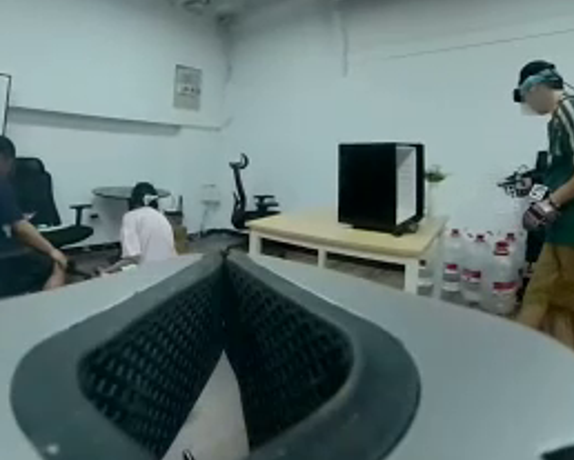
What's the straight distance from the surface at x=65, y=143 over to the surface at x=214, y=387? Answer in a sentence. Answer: My estimate is 3.13 m.
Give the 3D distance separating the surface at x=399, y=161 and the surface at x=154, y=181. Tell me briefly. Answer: Around 2.92 m.
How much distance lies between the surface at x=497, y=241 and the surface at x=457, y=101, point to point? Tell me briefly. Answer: Straight line: 1.28 m.
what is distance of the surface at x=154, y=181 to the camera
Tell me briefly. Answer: Around 3.79 m.
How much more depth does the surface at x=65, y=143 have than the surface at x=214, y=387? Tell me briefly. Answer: Around 2.15 m deeper.
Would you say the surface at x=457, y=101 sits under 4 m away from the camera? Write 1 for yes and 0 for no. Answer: 1
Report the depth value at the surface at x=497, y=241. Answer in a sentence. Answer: The camera is 2.66 m from the surface at x=497, y=241.
